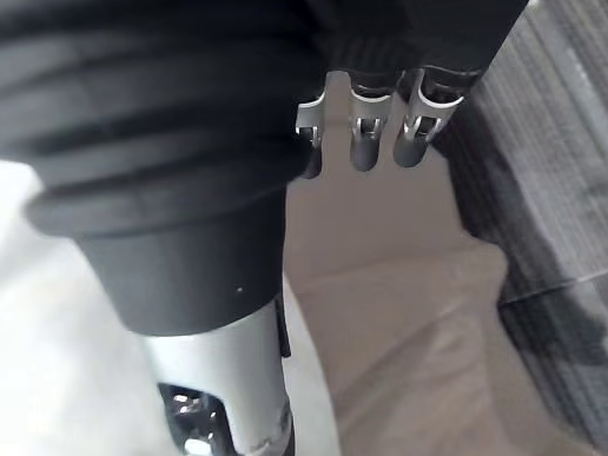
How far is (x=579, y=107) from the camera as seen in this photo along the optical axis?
49.9 centimetres

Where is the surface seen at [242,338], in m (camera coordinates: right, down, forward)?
(-0.012, 0.021, 0.066)

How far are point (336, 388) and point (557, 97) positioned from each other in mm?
529

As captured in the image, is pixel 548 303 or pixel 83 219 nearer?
pixel 83 219

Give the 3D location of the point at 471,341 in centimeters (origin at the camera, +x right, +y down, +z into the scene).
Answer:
(19.1, 12.9, 39.0)

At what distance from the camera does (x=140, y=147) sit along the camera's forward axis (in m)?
0.052

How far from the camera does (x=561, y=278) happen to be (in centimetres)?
51.2

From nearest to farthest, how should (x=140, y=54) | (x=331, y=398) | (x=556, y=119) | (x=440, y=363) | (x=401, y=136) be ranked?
(x=140, y=54)
(x=401, y=136)
(x=331, y=398)
(x=440, y=363)
(x=556, y=119)

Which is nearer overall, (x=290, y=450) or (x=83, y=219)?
(x=83, y=219)

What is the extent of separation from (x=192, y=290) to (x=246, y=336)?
14 millimetres

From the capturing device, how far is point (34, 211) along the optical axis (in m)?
0.059

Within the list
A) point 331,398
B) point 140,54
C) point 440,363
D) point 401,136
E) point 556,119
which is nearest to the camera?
point 140,54

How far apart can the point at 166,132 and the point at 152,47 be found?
10 mm

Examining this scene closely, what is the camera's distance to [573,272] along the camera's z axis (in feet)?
1.651

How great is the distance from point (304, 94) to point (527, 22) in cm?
64.9

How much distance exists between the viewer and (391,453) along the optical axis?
0.818ft

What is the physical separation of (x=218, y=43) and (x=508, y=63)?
64.3 centimetres

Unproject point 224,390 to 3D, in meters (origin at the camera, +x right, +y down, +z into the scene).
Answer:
(-0.015, 0.031, 0.067)

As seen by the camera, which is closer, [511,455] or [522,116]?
[511,455]

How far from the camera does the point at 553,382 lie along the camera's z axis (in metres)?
0.516

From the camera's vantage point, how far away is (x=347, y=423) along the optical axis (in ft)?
0.813

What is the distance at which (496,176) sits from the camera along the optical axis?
22.21 inches
